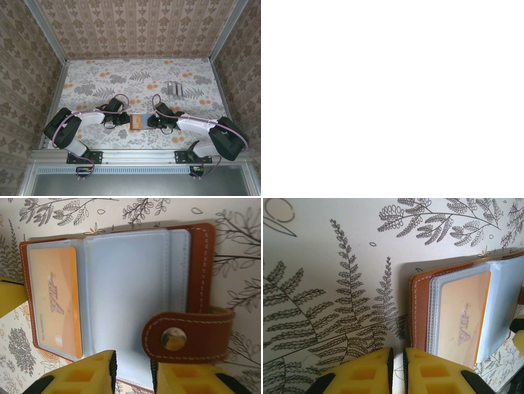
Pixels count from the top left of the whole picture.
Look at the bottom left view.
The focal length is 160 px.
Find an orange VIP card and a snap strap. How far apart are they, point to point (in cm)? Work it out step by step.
Orange VIP card: at (55, 300), depth ≈ 12.8 cm
Snap strap: at (179, 338), depth ≈ 6.1 cm
Gap across the image ≈ 8.1 cm
Depth gap = 12.8 − 6.1 = 6.7 cm
Straight-line distance = √(gap across the image² + depth gap²) = √(8.1² + 6.7²) = 10.5 cm
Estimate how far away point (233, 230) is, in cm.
7.4
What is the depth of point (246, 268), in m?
0.07
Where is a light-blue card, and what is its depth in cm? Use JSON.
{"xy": [127, 300], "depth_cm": 9.5}
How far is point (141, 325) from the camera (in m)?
0.09
